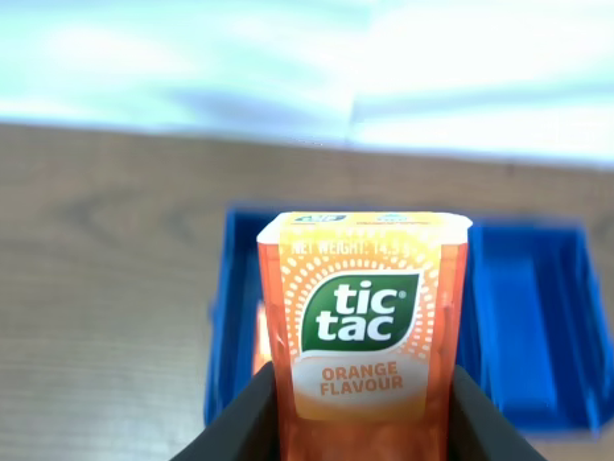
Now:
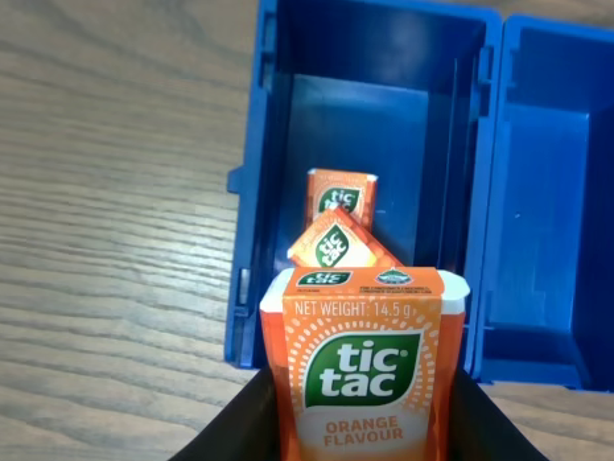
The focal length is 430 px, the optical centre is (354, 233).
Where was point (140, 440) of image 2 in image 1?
out of view
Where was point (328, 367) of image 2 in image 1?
moved
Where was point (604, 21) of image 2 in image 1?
[439, 189]
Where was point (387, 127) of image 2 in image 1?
hidden
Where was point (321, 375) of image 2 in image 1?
moved
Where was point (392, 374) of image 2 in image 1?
moved
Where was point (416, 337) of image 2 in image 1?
moved
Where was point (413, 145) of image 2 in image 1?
hidden
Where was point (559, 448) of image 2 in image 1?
out of view
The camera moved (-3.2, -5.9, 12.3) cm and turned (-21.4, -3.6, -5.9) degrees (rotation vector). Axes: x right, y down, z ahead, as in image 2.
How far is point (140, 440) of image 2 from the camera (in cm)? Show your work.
Same point in image 1: out of view, so can't triangulate
Depth by eye ≈ 23.5 cm
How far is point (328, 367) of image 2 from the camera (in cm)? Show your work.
Same point in image 1: it moved, so can't triangulate
Depth by eye ≈ 6.9 cm
